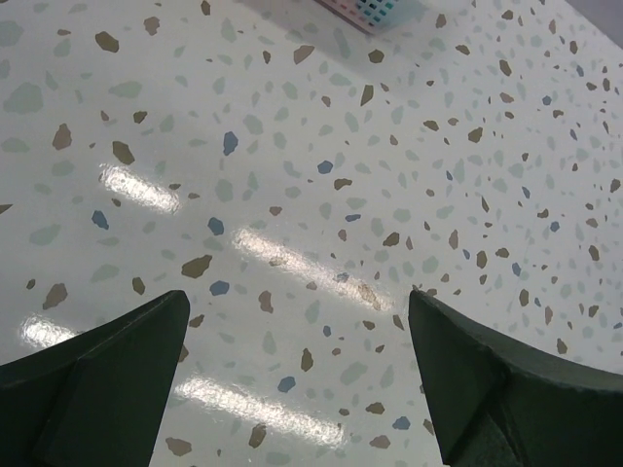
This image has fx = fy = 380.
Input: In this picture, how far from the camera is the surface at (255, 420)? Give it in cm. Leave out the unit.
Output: 31.0
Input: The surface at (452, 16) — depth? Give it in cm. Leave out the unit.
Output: 42.8
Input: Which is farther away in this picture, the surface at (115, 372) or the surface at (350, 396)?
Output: surface at (350, 396)
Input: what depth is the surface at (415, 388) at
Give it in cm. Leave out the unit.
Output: 36.2
